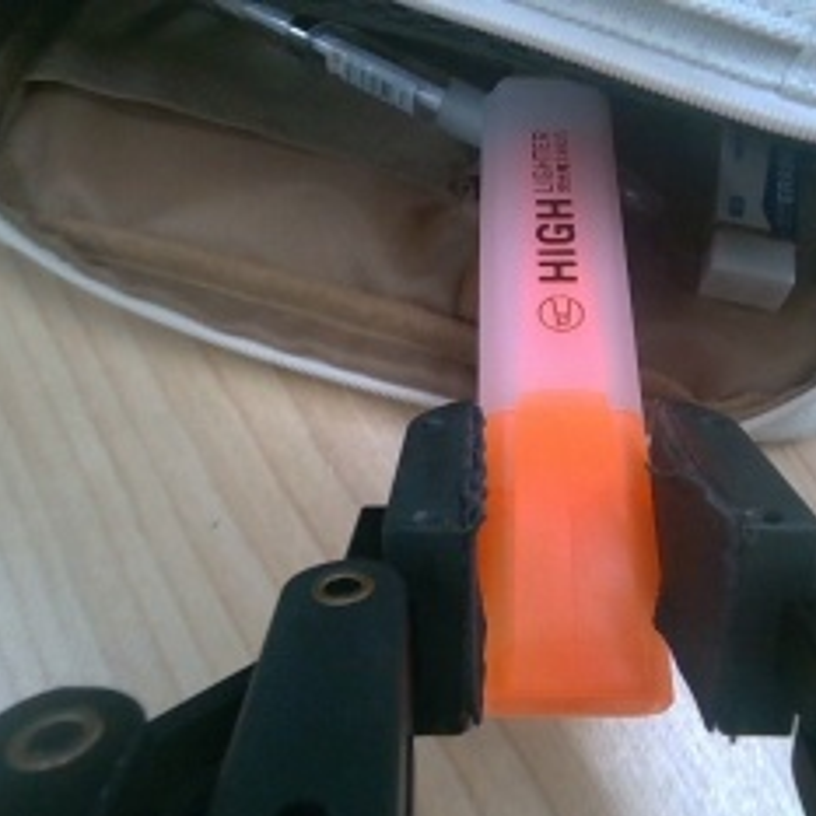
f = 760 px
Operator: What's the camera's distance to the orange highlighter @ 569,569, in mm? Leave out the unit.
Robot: 82
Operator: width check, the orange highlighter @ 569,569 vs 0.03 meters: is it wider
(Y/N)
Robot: N
